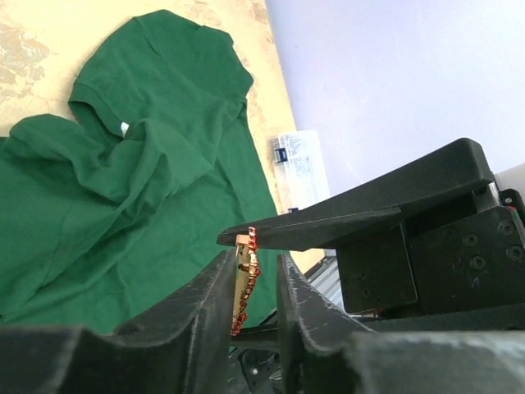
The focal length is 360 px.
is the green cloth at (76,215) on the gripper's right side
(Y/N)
N

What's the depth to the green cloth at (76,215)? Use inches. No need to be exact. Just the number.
12

